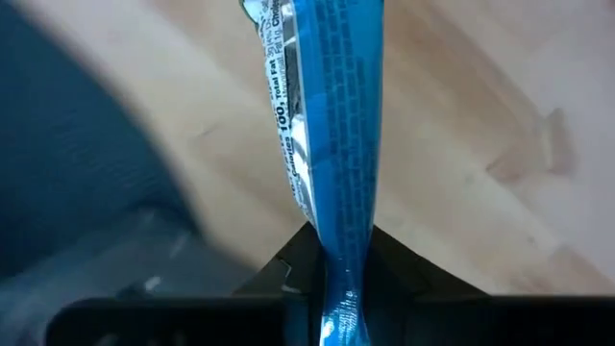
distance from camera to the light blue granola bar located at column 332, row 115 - 0.071 m
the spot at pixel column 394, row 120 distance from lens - 0.143 m
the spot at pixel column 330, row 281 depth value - 0.087 m
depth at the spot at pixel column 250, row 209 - 0.171 m
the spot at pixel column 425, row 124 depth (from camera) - 0.142 m
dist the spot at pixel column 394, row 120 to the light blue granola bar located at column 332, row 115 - 0.080 m
